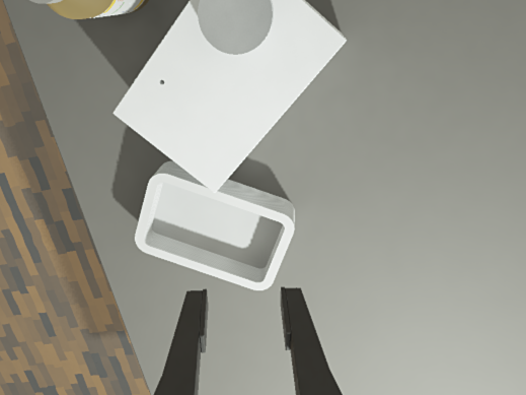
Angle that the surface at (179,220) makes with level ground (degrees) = 0
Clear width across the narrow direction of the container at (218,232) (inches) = 2.8
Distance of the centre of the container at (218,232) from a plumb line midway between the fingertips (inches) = 5.2
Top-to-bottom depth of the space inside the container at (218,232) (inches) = 1.1
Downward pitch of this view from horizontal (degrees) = 67
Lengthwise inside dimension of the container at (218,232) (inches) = 4.9
